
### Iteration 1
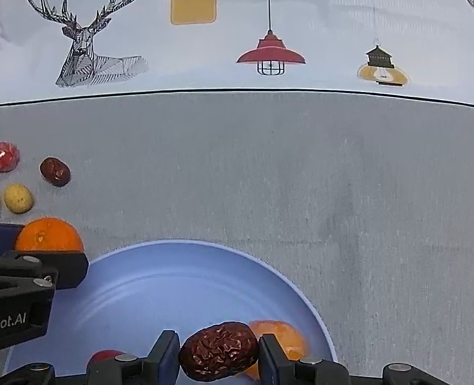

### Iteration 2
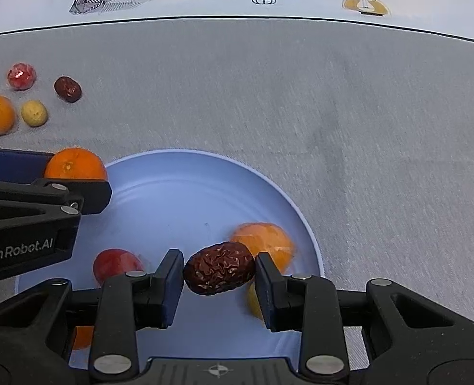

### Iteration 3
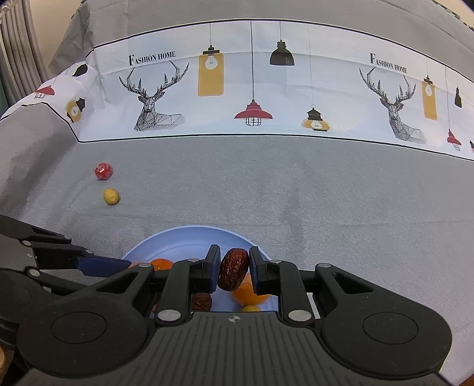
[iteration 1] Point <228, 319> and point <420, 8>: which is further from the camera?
Point <420, 8>
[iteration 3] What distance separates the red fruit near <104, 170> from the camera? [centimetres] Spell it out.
Thirty-five centimetres
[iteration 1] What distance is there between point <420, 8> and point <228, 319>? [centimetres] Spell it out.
Forty-seven centimetres
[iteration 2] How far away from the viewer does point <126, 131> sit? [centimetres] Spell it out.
Thirty-one centimetres
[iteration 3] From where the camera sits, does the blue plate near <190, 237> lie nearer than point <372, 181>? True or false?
True
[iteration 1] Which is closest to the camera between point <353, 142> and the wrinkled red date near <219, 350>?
The wrinkled red date near <219, 350>
